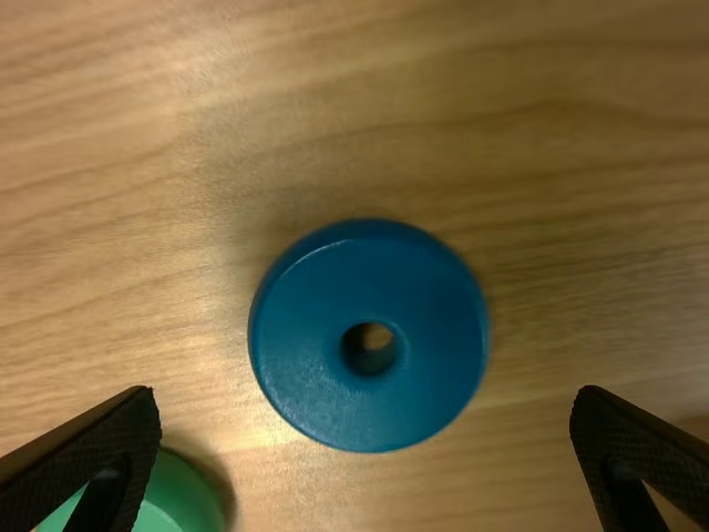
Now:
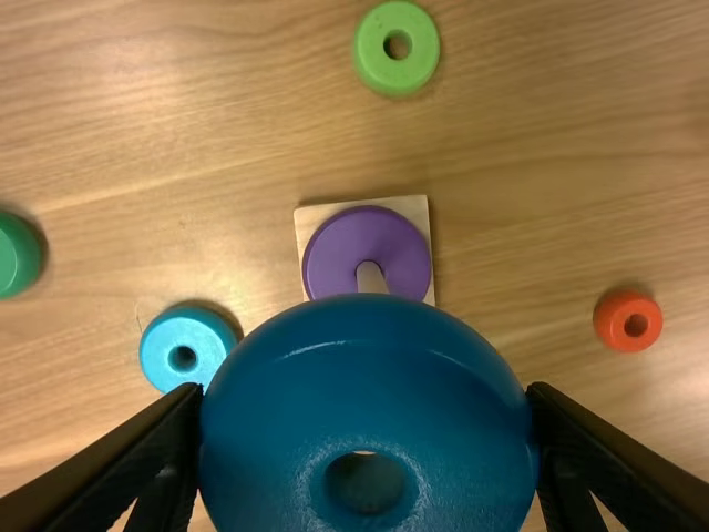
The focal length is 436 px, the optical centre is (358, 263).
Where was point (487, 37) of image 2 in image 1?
out of view
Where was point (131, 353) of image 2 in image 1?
out of view
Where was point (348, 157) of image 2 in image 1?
out of view
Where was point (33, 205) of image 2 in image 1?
[215, 438]
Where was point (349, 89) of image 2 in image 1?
out of view
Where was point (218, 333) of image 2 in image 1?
out of view
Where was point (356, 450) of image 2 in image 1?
moved
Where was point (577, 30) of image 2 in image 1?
out of view
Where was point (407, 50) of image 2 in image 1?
out of view
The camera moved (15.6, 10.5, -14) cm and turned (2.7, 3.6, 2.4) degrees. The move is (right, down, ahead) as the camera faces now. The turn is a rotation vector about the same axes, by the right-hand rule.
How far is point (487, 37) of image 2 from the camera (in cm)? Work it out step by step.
In image 1: out of view, so can't triangulate
Depth by eye ≈ 27.2 cm
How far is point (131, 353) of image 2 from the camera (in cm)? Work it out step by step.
In image 1: out of view, so can't triangulate
Depth by eye ≈ 29.8 cm
